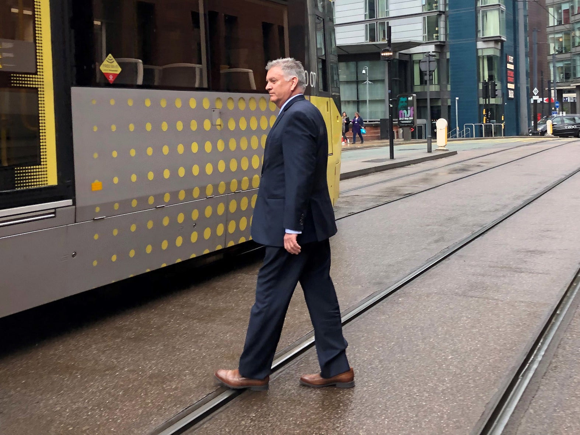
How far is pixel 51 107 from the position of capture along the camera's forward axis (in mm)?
4480

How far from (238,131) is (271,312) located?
3.06 meters

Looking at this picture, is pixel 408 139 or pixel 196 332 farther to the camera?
pixel 408 139

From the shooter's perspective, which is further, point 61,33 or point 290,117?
point 61,33

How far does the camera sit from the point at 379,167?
1939 cm

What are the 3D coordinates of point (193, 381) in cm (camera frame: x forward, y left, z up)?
(405, 54, -92)

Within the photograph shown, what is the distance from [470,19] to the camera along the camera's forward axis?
167ft

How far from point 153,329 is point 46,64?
6.35ft

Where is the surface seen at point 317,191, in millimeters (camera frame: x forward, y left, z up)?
(3746, -141, 136)

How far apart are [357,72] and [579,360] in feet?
148

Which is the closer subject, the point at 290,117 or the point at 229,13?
the point at 290,117

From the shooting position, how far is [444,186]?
14.5 m

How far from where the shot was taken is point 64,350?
4668 mm

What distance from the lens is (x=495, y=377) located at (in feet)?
13.1

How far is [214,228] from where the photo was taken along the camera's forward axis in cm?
618

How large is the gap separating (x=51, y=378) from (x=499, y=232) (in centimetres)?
608

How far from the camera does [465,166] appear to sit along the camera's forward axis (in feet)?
64.2

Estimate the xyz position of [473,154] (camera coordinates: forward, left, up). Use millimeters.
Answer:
(25281, -6426, 2209)

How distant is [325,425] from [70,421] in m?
1.26

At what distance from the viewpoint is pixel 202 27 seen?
236 inches

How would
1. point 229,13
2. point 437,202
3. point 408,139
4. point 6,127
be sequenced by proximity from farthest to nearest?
point 408,139, point 437,202, point 229,13, point 6,127

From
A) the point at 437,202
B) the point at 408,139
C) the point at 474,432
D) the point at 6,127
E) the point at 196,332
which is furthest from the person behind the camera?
the point at 408,139

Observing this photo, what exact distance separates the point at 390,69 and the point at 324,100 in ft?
44.2
